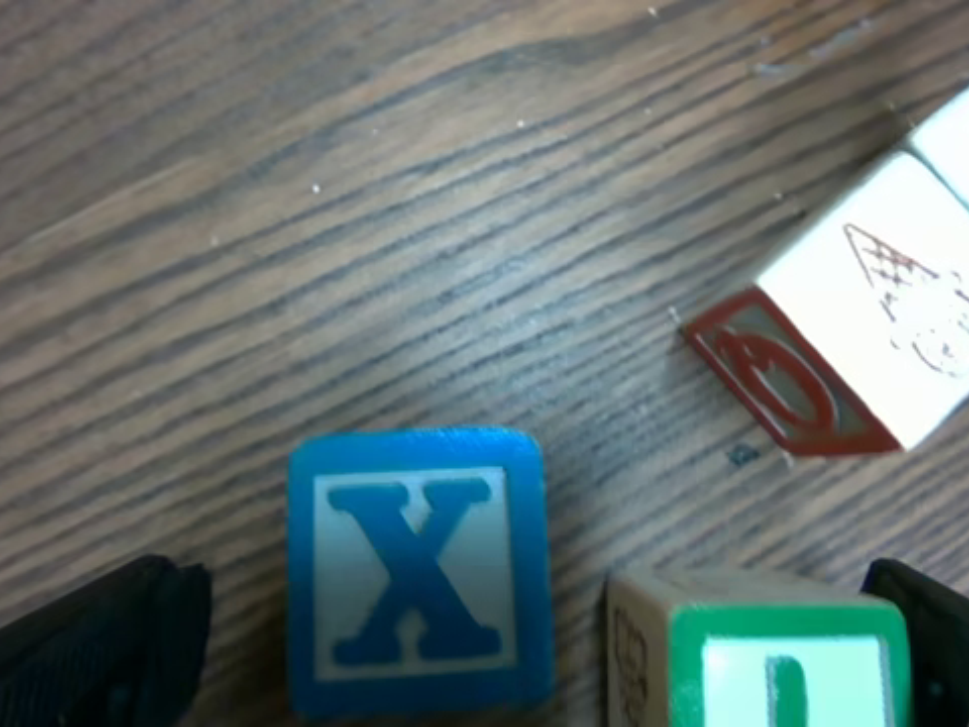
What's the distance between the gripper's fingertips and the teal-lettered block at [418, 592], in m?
Looks like 0.025 metres.
